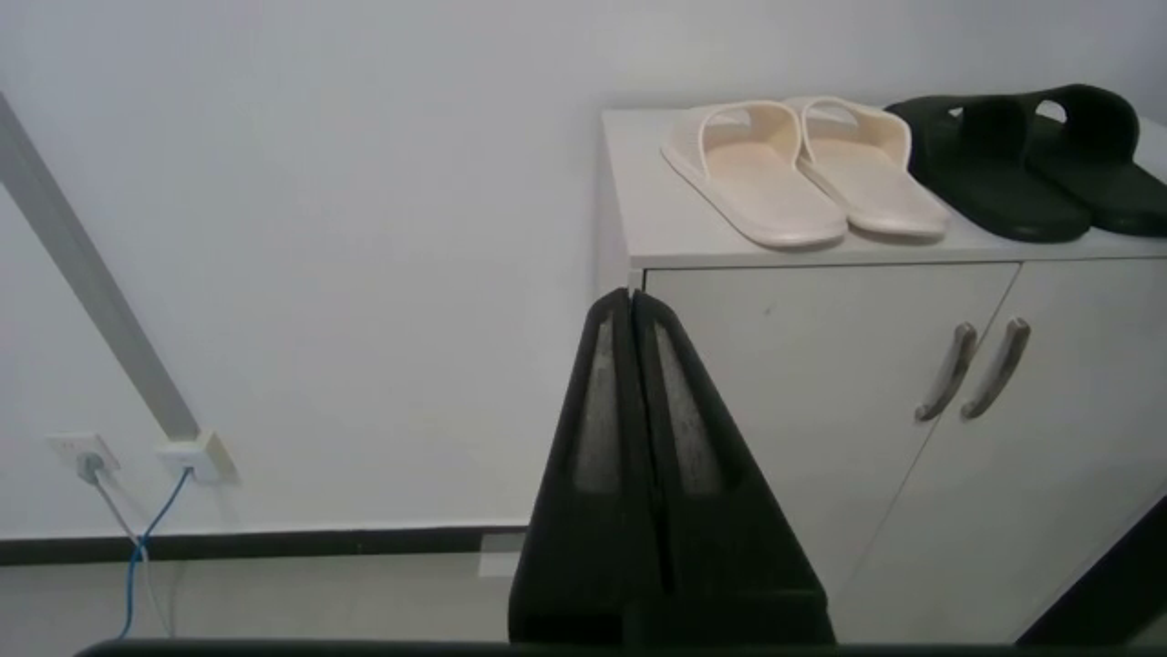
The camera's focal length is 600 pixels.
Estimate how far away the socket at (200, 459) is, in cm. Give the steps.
Physical span: about 6.7 cm
Edge pixels: (170, 469), (225, 452)
Span in the image = sqrt((225 - 170)^2 + (469 - 452)^2) = 58 px
Depth = focal length * physical span / span in the image = 600 * 6.7 / 58 = 69.3 cm
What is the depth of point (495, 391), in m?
0.668
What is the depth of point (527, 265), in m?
0.573
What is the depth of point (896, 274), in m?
0.321
